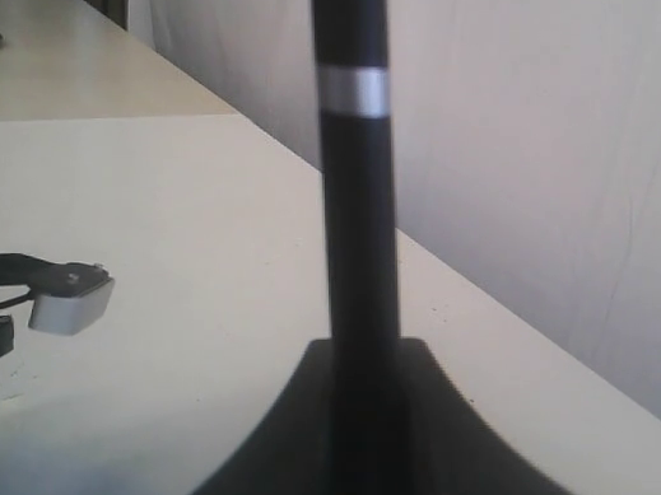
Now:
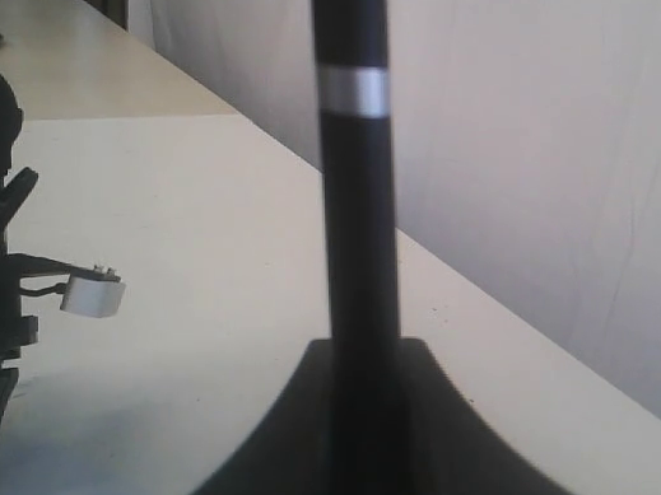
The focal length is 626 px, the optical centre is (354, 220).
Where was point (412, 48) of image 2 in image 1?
[411, 49]
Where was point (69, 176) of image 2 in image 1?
[68, 175]
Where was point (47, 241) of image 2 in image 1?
[47, 240]
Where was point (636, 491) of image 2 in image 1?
[635, 491]
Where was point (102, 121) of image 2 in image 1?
[102, 121]
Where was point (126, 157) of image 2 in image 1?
[126, 156]
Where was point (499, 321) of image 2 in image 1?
[499, 321]
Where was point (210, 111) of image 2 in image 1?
[210, 111]
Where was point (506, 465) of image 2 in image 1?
on the gripper
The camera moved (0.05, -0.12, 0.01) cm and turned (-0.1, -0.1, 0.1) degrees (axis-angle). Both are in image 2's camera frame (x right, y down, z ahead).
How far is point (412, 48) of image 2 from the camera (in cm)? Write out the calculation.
Same point in image 1: (411, 49)
Lens distortion: small
Corrected for the turn = (411, 49) rotated by (0.1, 0.1, -0.1) degrees = (412, 48)
Disparity in x = 412 - 412 = 0 px, too small to triangulate
Estimated depth ~ 89.4 cm
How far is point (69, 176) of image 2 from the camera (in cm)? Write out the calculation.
Same point in image 1: (68, 175)
Lens distortion: small
Corrected for the turn = (68, 175) rotated by (0.1, 0.1, -0.1) degrees = (69, 174)
Disparity in y = 174 - 176 = -2 px, too small to triangulate
Estimated depth ~ 80.6 cm
